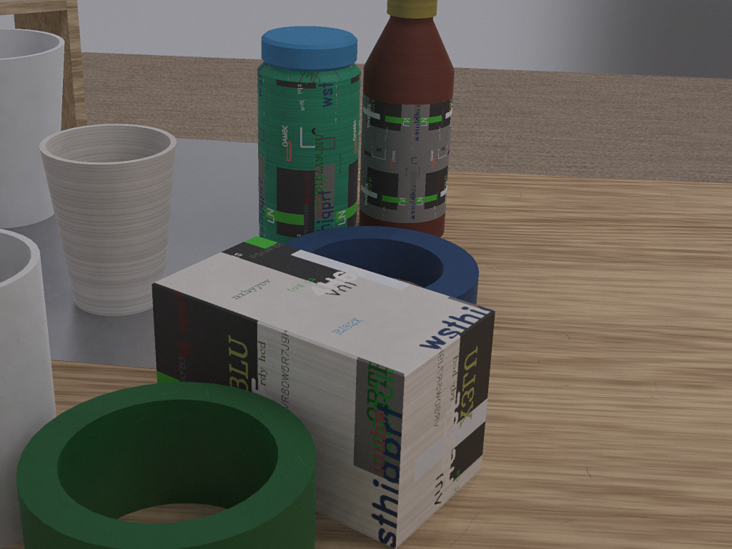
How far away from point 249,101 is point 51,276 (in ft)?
12.729

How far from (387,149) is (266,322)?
0.270m

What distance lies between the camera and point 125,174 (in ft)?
1.773

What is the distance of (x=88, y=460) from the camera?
0.400 meters

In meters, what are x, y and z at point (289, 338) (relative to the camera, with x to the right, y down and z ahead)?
(-0.029, 0.024, 0.406)

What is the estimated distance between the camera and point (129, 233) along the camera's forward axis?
1.830ft

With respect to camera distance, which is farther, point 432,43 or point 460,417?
point 432,43

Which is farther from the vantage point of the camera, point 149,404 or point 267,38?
point 267,38

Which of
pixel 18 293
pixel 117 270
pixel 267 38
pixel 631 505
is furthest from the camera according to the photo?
pixel 267 38

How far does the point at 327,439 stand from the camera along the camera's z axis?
412 mm

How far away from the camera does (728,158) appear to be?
3933 millimetres

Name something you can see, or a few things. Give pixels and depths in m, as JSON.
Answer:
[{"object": "jar", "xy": [307, 131], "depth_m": 0.613}, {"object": "box", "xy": [341, 372], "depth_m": 0.396}]

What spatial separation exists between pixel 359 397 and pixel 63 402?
17.3cm

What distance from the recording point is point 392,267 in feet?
2.080

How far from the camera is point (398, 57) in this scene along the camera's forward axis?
640 mm

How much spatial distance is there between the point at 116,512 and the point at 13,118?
1.050 ft

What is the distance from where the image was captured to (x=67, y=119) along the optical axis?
1696 millimetres

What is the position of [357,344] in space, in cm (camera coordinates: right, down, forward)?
(-0.3, 2.6, 39.8)
